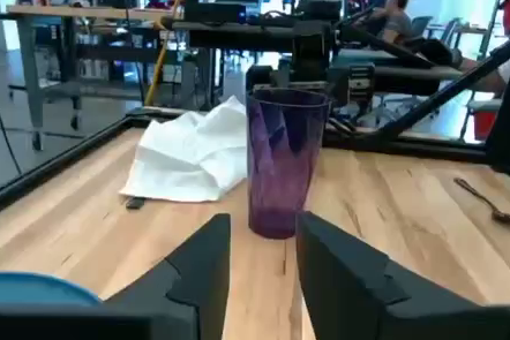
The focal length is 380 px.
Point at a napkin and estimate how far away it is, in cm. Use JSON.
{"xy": [189, 164], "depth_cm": 55.6}
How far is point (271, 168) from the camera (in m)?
0.398
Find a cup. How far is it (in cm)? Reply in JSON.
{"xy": [287, 111], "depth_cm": 36.6}
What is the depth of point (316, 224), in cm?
9.6
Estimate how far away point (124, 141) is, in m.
0.710
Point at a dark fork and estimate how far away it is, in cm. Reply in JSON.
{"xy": [508, 219], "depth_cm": 50.3}
